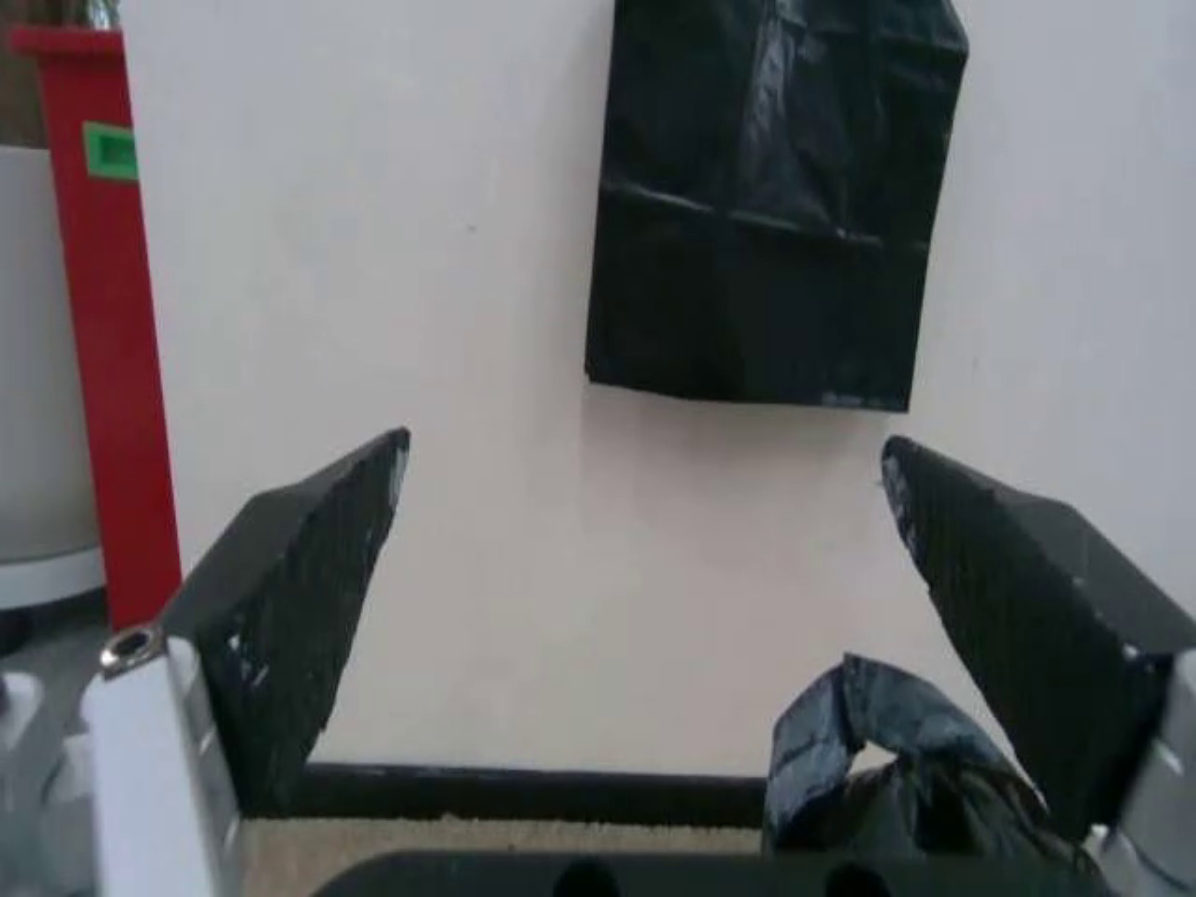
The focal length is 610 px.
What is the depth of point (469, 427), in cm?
57.4
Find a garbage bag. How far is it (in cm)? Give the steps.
Position in the image: (778, 129)
Edge pixels: (602, 180), (935, 209)
Size in the image = √((935 − 602)² + (209 − 180)²) = 334 px
Actual size ≈ 29.5 cm
Depth = focal length × actual size / size in the image = 610 × 29.5 / 334 = 53.9 cm
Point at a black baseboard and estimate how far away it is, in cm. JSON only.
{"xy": [333, 793], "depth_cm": 66.2}
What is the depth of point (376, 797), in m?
0.667
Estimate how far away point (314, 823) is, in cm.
65.9
